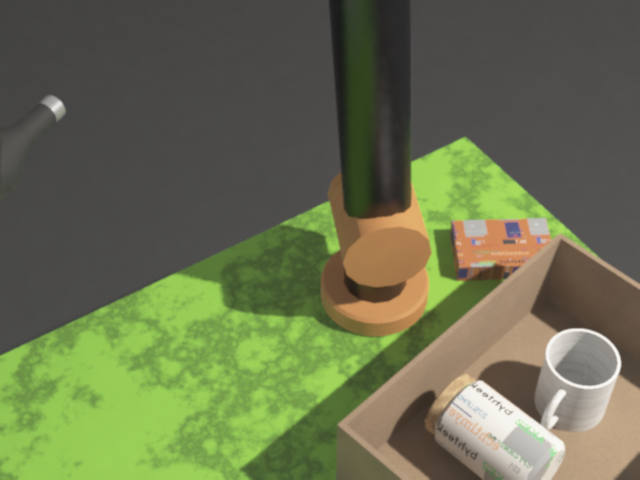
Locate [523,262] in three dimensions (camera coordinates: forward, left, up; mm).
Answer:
(1444, -273, -30)

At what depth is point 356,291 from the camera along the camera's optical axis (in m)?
1.387

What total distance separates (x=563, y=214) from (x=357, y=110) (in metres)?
1.522

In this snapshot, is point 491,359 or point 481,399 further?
point 491,359

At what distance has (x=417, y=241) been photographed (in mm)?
1286

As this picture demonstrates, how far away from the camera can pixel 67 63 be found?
295.6 cm

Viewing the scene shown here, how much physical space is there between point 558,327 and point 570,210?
1226 mm

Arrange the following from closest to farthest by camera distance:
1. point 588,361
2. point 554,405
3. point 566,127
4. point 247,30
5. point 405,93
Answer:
point 405,93, point 554,405, point 588,361, point 566,127, point 247,30

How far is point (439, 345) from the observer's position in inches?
48.96

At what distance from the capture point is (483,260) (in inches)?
56.94

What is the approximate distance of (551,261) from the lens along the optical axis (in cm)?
137.2

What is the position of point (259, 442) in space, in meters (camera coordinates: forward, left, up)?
(1.291, 0.072, -0.243)

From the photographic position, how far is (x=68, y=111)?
2822mm

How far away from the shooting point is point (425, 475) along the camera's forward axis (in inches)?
49.51

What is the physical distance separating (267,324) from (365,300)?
13.3 centimetres

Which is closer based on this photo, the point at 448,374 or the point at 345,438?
the point at 345,438

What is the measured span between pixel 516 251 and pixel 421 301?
0.161 meters
